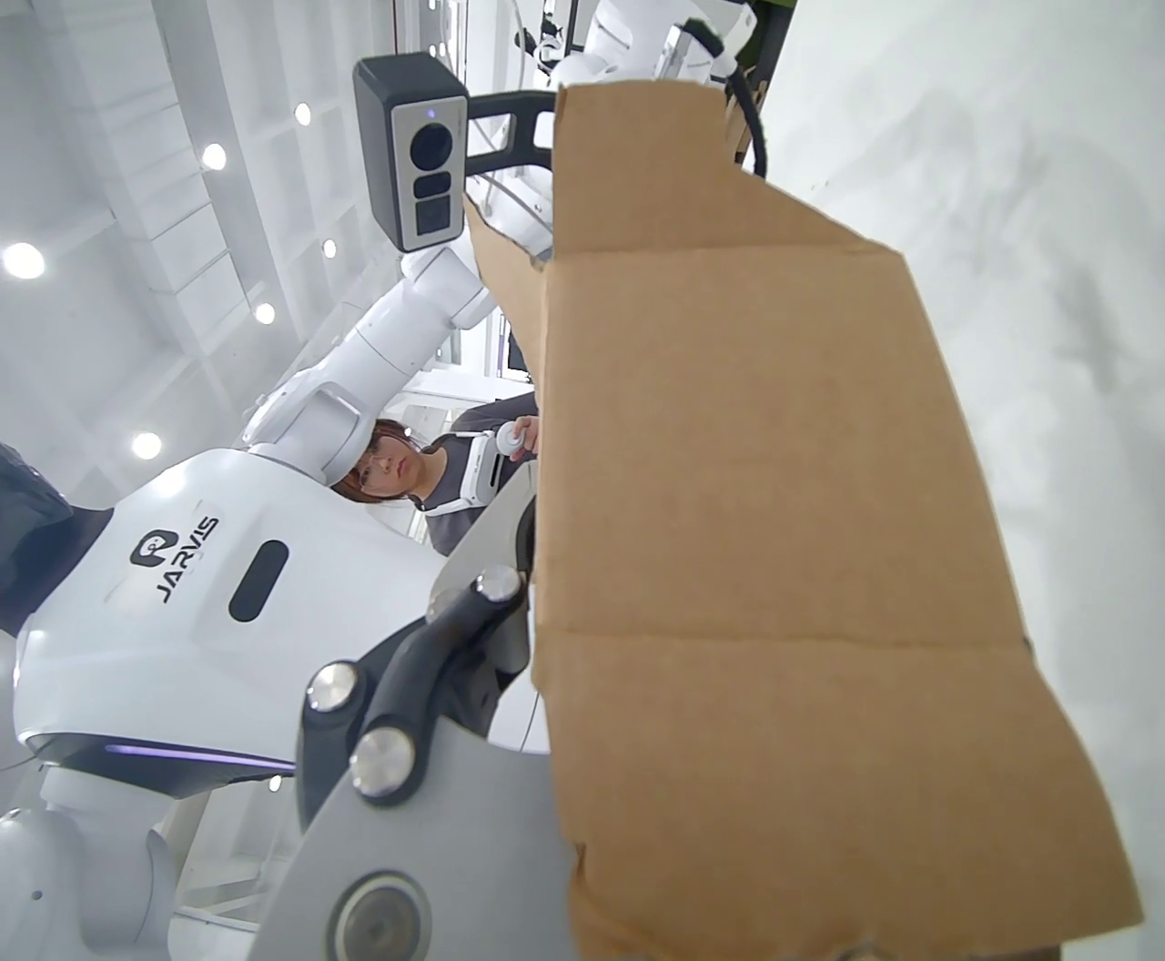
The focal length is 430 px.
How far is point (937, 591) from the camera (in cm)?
5.7
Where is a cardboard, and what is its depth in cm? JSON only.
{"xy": [811, 742], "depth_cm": 5.1}
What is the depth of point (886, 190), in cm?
29.0
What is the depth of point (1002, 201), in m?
0.206
